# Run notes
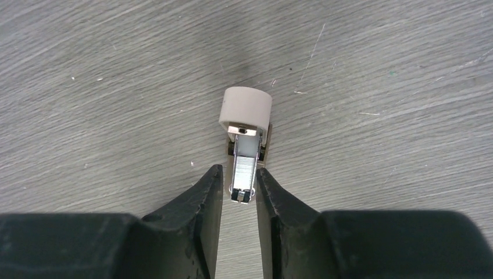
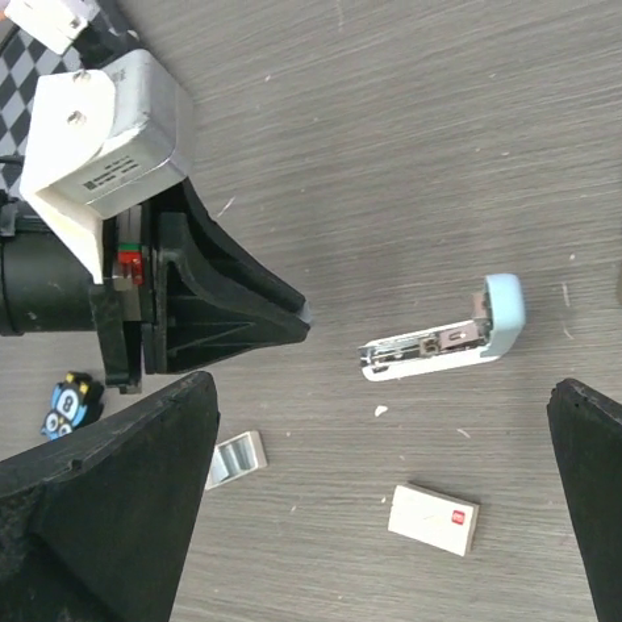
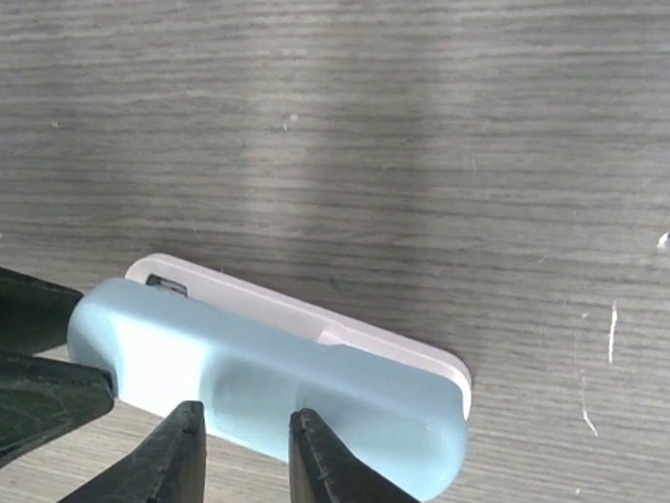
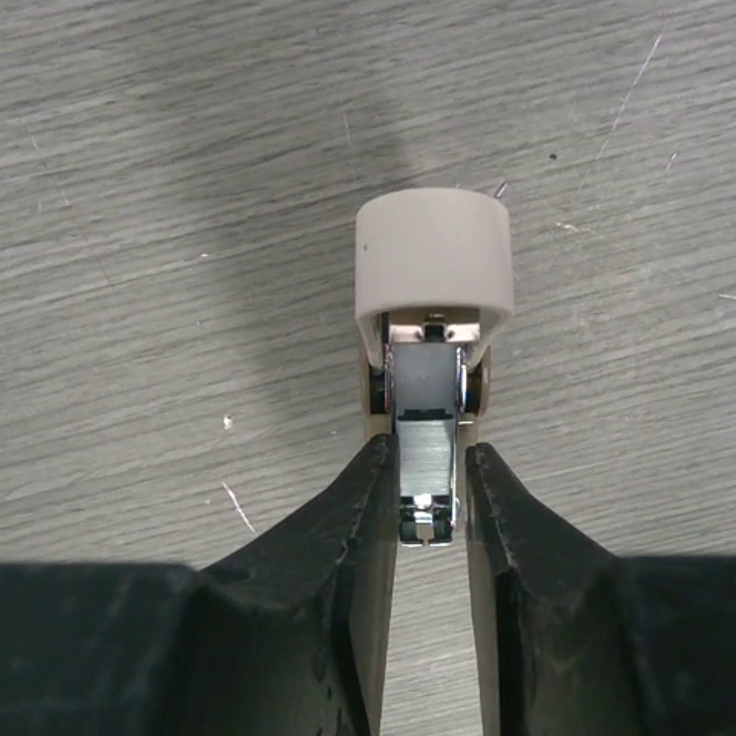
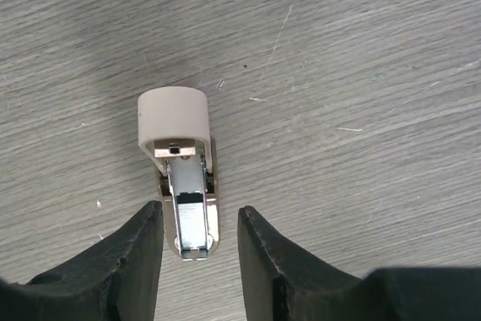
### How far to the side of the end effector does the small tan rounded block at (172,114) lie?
Left by 0.007 m.

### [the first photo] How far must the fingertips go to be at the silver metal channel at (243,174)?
0.003 m.

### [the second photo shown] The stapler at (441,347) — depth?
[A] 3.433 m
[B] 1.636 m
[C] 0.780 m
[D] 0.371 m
D

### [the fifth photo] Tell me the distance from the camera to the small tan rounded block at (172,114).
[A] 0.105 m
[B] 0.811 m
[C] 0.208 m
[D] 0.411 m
A

